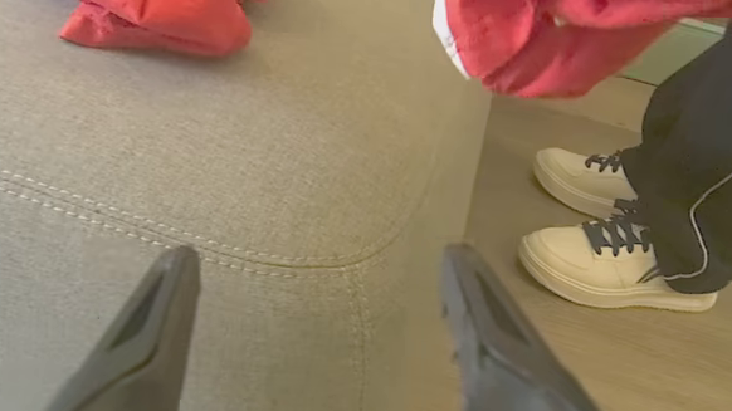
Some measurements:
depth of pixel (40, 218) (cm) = 29.6
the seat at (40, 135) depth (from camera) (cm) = 30.8
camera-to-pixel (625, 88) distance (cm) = 144.2
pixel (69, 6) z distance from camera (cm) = 38.6
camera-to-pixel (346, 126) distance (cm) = 36.3
